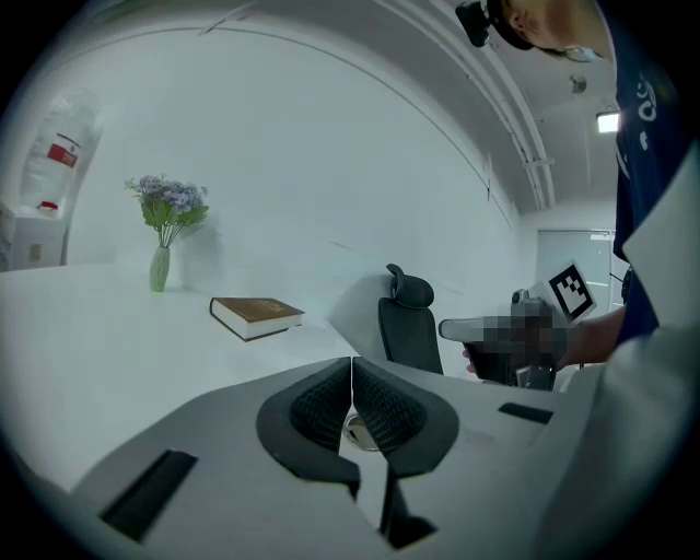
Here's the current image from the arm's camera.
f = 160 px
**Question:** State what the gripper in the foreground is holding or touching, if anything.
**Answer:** The gripper doesn't appear to be holding any object.

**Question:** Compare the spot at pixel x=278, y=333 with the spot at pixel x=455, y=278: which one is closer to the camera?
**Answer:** The spot at pixel x=278, y=333.

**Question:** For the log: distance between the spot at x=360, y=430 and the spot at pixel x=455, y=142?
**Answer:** 1779 mm.

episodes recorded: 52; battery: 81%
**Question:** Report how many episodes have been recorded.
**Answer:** 52 episodes

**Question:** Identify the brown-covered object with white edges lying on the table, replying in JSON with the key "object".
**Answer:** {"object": "book"}

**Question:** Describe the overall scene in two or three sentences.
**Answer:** A fisheye view from a gripper shows a white table with a brown hardcover book and a green vase of purple flowers, set against a white wall. A black office chair stands beyond the table, and a large water bottle sits upside down at the left. On the right, a person in a dark blue top holds a device with a black-and-white square marker near it.

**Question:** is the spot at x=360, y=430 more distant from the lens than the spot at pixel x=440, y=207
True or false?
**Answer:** False.

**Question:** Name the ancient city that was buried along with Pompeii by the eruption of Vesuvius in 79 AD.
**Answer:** Herculaneum

